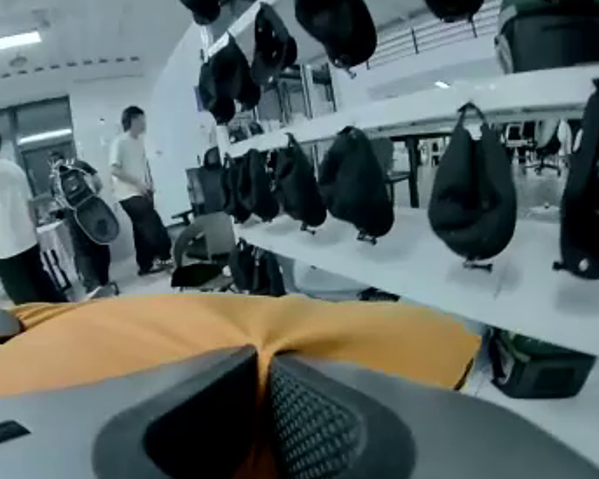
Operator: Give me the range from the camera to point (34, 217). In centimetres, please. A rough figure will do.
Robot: I'd say 134 cm.
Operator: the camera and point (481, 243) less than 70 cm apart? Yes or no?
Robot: Yes
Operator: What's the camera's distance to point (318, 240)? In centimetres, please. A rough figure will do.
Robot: Its depth is about 87 cm.
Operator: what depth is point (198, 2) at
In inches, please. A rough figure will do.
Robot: Close to 29 in.
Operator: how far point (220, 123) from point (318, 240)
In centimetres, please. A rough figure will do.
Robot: Estimated: 61 cm.
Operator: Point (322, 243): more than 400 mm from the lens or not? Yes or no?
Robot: Yes
